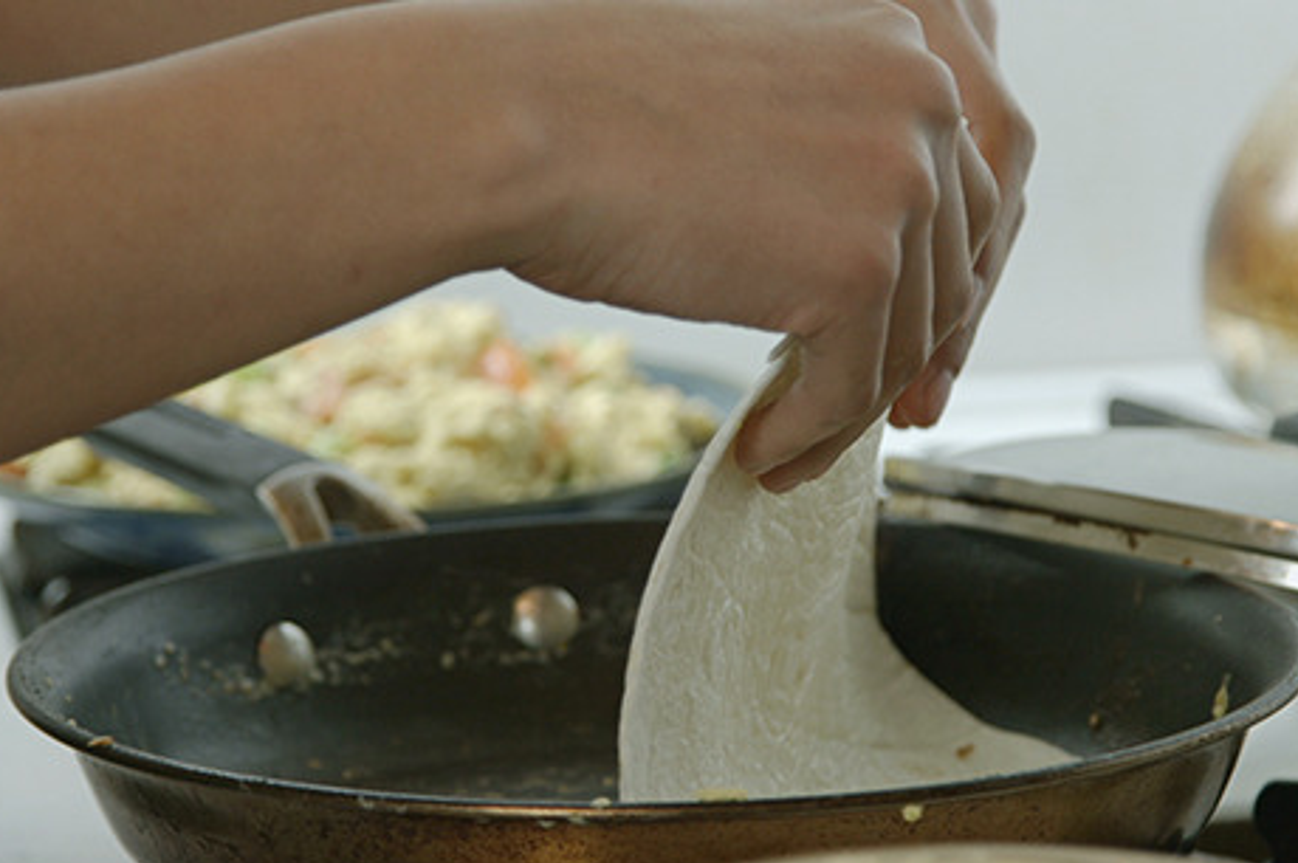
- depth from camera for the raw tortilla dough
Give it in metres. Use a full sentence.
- From the lens, the raw tortilla dough is about 0.690 m away.
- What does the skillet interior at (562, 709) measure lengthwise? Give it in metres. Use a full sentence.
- Physically, the skillet interior at (562, 709) is about 0.297 m in length.
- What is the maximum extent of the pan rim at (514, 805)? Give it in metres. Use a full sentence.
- The longest side of the pan rim at (514, 805) is approximately 0.232 m.
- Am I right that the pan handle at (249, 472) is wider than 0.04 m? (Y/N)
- N
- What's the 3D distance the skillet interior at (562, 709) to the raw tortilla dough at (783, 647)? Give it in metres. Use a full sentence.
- Going straight from the skillet interior at (562, 709) to the raw tortilla dough at (783, 647) covers 0.086 m.
